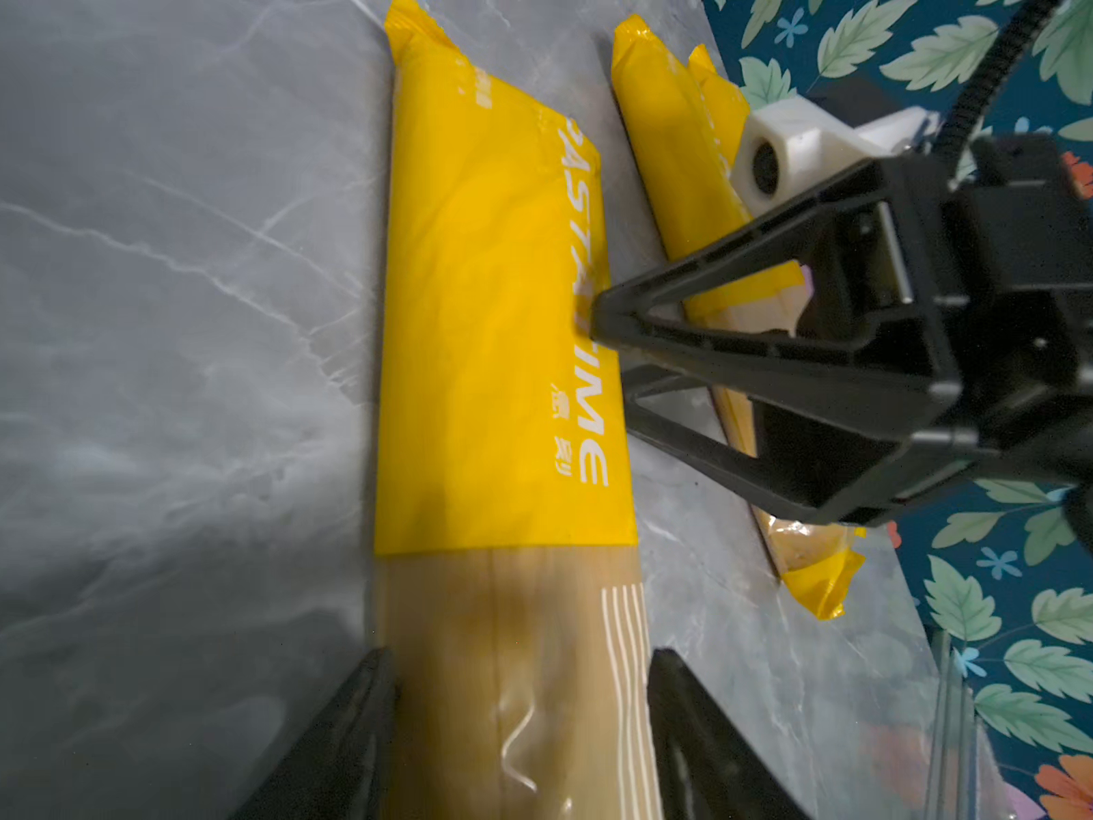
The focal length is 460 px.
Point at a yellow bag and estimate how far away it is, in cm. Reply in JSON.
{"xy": [505, 468], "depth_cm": 10.8}
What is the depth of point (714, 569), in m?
0.20
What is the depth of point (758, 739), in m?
0.19
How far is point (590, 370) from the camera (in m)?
0.14
